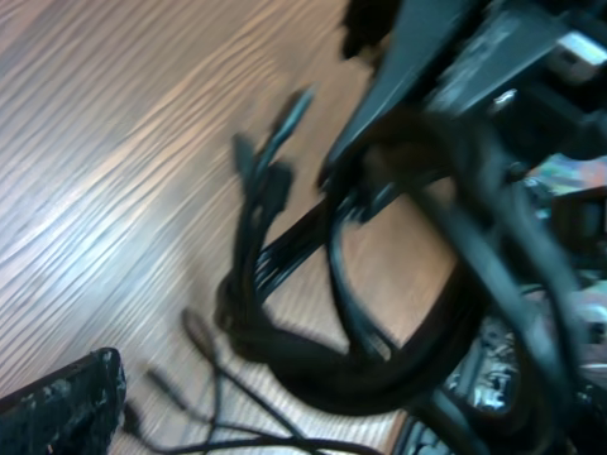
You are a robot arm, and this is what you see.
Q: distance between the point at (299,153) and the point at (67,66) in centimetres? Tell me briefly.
Around 21.1 cm, point to point.
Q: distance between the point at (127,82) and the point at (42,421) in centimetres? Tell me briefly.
Around 35.1 cm, point to point.
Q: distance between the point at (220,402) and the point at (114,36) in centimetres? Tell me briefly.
Around 32.8 cm, point to point.
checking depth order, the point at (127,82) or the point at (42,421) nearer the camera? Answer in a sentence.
The point at (42,421) sits closer.
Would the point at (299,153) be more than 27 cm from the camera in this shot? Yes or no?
Yes
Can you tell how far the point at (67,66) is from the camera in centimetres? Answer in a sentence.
It's roughly 34.8 cm from the lens.
